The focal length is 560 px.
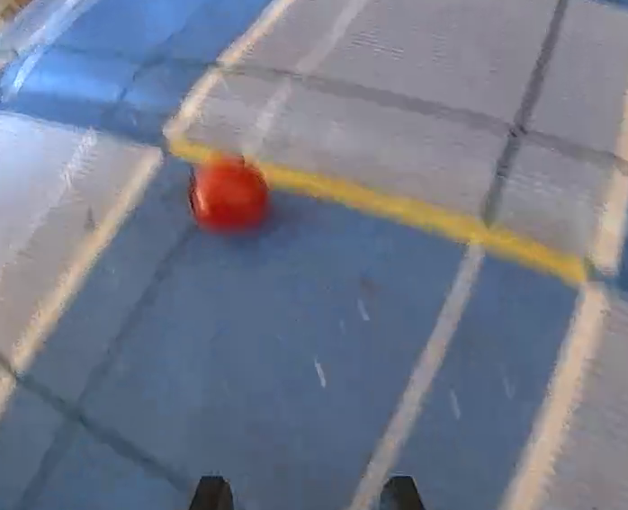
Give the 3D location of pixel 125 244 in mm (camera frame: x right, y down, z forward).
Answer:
(-70, -5, 200)

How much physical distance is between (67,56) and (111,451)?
0.230 meters

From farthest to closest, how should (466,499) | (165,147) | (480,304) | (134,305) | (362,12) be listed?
(362,12) → (165,147) → (134,305) → (480,304) → (466,499)

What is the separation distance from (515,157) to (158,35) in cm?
19.2

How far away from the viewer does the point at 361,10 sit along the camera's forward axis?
0.248 meters

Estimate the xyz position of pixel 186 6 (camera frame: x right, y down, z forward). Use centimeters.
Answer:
(-6.9, -14.1, 28.3)

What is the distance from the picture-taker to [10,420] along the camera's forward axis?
0.169 metres

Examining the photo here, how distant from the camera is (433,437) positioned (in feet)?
0.465

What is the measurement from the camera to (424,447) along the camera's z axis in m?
0.141

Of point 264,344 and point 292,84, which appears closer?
point 264,344

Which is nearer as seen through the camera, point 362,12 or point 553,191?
point 553,191

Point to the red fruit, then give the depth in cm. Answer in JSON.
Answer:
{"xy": [229, 195], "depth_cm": 17.9}

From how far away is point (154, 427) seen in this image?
0.521 feet

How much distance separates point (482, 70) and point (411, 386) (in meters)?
0.135

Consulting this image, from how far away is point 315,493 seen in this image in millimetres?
140

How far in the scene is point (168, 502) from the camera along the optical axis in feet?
0.476

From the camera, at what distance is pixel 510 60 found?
21.1cm

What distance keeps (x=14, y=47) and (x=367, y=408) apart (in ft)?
1.090
